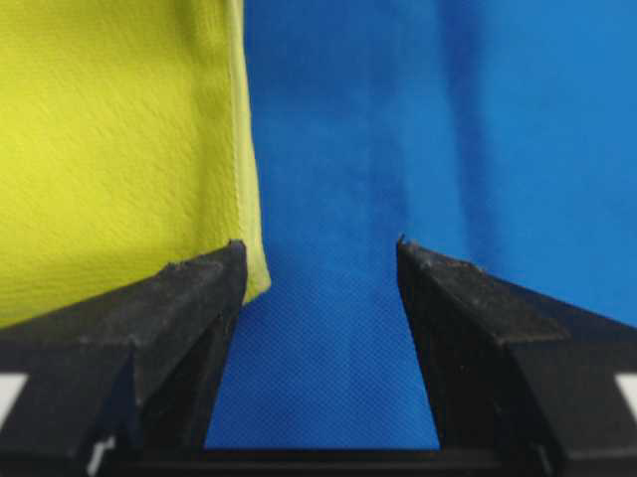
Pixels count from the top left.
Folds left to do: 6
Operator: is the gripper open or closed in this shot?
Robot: It's open
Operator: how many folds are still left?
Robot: There are 6 folds left to do.
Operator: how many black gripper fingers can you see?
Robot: Two
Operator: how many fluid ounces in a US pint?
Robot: 16 fluid ounces
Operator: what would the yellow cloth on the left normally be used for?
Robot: A cloth like that is normally used for wiping or drying things.
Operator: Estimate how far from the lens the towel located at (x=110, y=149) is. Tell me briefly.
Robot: About 201mm.
